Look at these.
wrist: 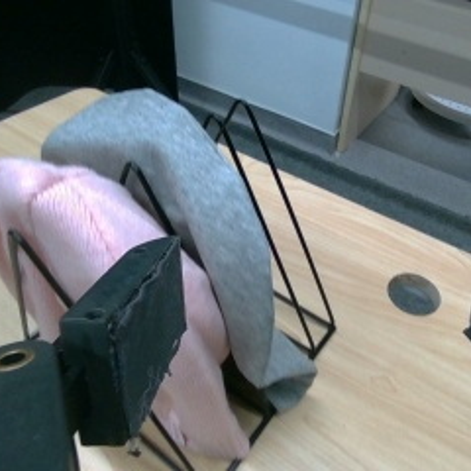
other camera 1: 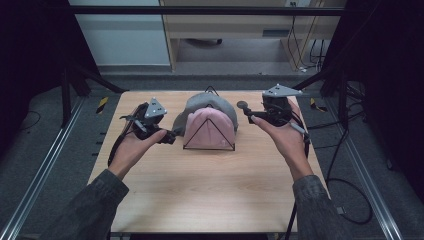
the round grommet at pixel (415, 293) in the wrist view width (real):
5cm
